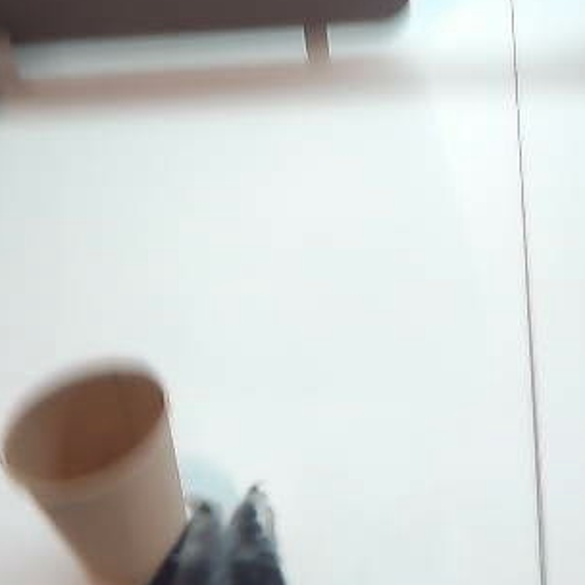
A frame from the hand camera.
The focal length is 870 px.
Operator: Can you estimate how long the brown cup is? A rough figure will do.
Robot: 96 mm.
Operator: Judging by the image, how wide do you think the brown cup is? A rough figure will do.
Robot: 66 mm.
